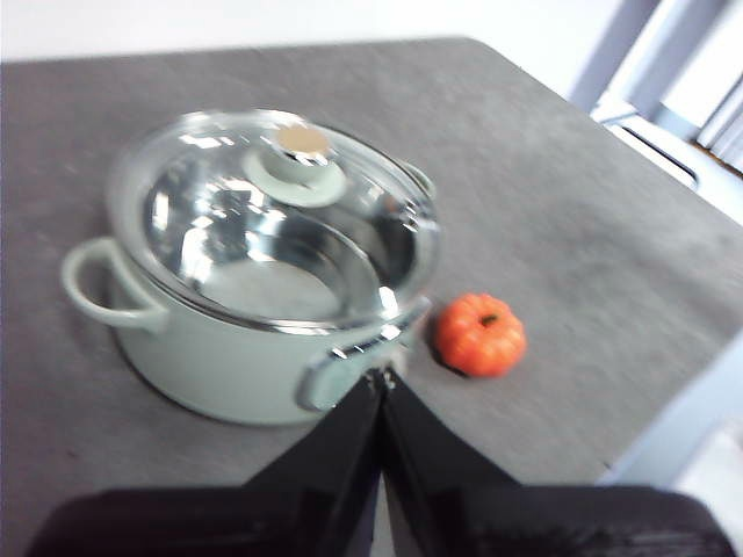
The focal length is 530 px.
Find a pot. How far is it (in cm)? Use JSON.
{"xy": [269, 254], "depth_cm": 52.7}
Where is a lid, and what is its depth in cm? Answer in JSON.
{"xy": [272, 221], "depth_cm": 50.5}
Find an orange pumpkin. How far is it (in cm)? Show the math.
Position in the image: (481, 339)
Opposite edges: (435, 334), (524, 334)
Size in pixels = 524 - 435 = 89 px
True size ≈ 8.3 cm
Distance = focal length × true size / size in pixels = 530 × 8.3 / 89 = 49.4 cm
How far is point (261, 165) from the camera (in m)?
0.36
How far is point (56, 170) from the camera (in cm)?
56.5
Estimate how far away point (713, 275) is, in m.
0.74
